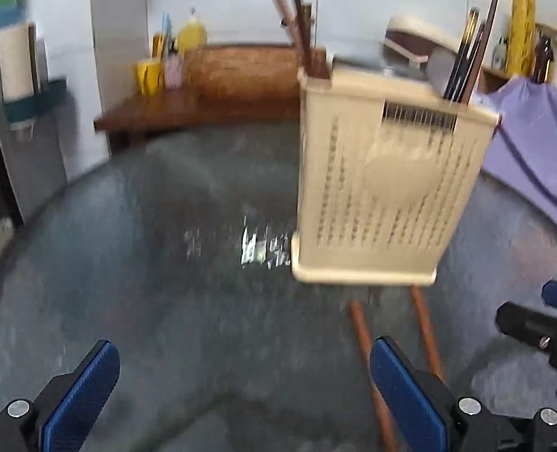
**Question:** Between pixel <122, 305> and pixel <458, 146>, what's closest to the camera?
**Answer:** Pixel <458, 146>.

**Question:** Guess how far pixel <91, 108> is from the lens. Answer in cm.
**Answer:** 71.9 centimeters.

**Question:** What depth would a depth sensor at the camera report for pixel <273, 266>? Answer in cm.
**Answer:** 28.0 centimeters.

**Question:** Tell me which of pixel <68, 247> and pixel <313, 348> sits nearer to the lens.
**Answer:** Pixel <313, 348>.

